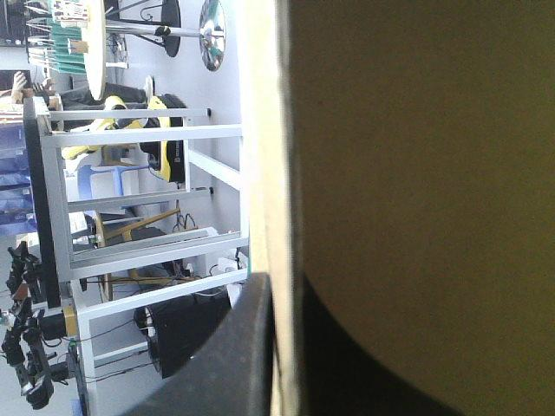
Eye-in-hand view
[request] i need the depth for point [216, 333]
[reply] around 8.4 cm
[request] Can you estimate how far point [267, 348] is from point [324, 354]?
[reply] around 1.6 cm
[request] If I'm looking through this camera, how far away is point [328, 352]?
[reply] around 7.6 cm
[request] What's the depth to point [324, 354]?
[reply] around 7.5 cm
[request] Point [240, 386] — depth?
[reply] around 6.6 cm
